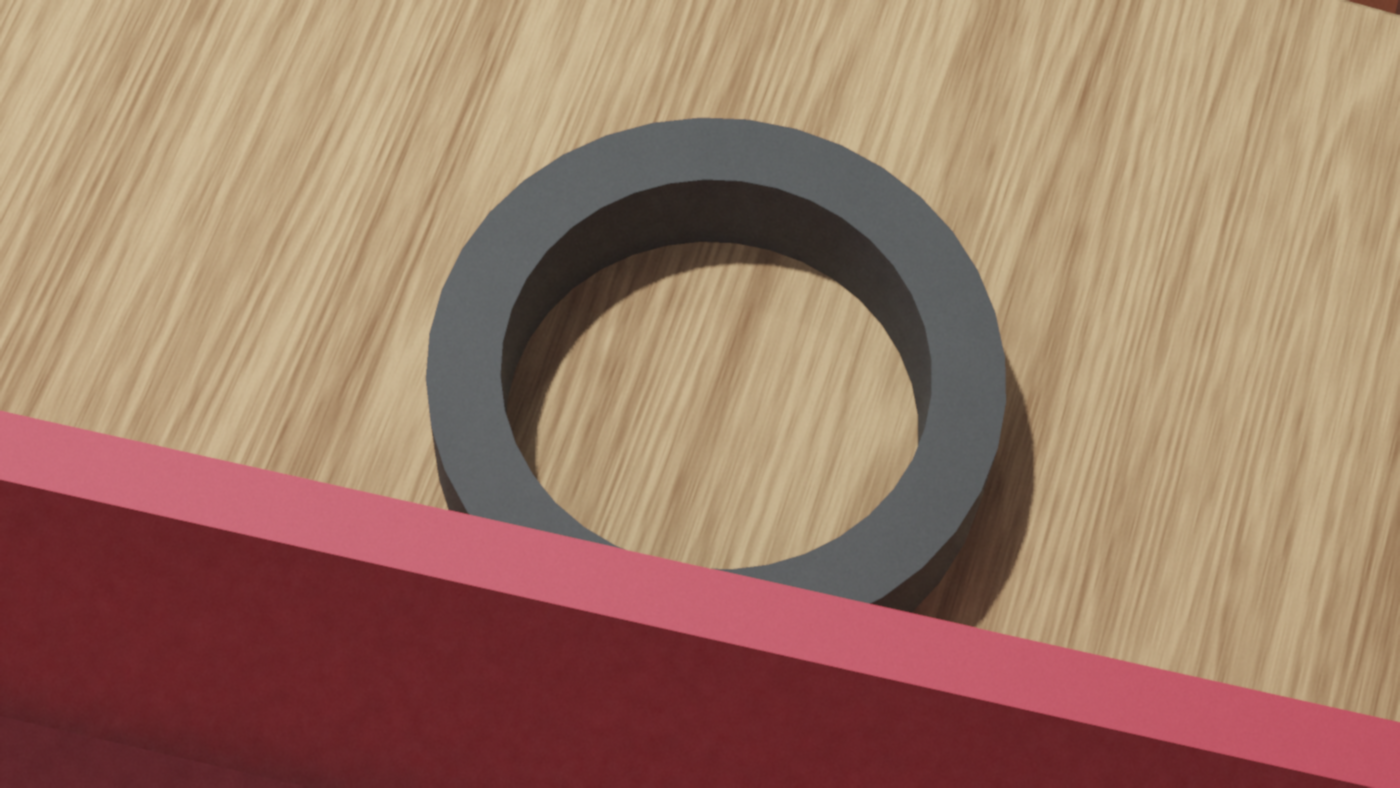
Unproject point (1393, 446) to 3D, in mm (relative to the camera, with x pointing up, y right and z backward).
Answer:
(-10, 128, -500)

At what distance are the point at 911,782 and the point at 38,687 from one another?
0.151 m

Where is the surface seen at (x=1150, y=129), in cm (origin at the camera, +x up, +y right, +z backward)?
(5.2, 8.8, -52.7)

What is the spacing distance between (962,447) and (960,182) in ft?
0.233

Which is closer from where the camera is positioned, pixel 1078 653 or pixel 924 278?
pixel 1078 653

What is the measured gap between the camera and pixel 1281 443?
499 millimetres

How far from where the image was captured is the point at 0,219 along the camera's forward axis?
0.511 metres

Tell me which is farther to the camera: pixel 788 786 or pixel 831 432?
pixel 831 432

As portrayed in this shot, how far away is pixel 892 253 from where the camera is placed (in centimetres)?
48.6

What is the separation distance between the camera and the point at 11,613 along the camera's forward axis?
0.411 m

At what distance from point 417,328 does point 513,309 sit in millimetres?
30

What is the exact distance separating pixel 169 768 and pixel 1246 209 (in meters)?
0.227

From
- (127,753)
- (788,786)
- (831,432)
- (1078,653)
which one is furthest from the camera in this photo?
(831,432)

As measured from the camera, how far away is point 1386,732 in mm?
349

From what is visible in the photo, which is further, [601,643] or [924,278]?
[924,278]

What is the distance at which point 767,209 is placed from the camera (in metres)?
0.499

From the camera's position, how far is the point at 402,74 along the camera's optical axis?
1.730ft

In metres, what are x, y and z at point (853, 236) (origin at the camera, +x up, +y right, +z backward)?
(0.029, 0.028, -0.492)

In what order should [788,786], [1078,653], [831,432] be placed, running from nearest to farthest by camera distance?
1. [1078,653]
2. [788,786]
3. [831,432]

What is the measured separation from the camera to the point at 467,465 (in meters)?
0.467

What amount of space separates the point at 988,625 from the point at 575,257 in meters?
0.101

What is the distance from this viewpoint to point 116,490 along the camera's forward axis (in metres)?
0.358

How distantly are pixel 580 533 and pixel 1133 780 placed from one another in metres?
0.128
